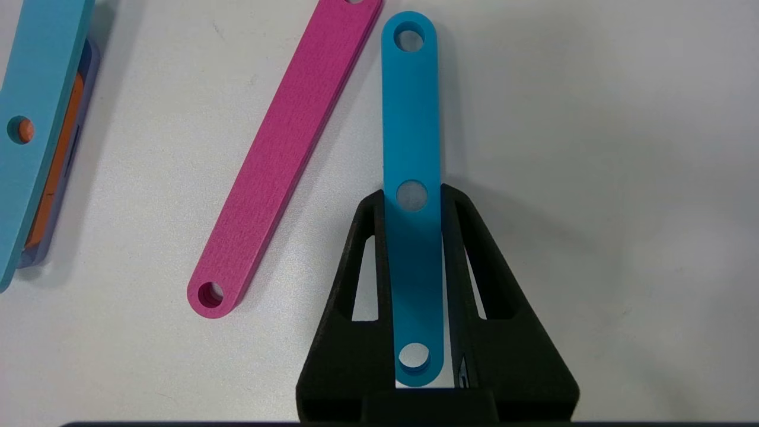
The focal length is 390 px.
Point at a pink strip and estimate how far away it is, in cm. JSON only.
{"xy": [284, 155], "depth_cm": 12.9}
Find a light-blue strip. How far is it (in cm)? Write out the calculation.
Position in the image: (412, 149)
Edge pixels: (385, 199), (440, 198)
Size in the image = sqrt((440 - 385)^2 + (199 - 198)^2) = 55 px
Actual size ≈ 1.8 cm
Distance = focal length * actual size / size in the image = 390 * 1.8 / 55 = 12.8 cm
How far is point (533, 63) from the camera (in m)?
0.129
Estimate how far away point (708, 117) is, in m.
0.127
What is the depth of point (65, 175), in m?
0.140
